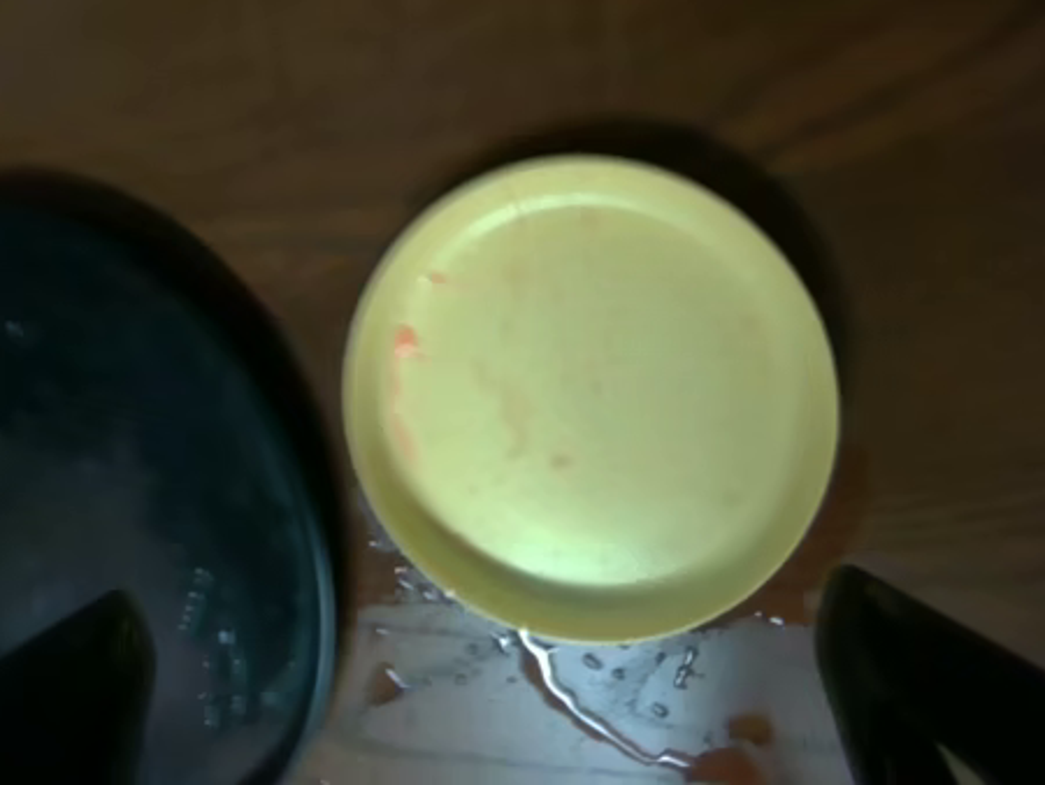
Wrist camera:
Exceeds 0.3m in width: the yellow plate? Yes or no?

no

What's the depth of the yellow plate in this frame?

around 0.310m

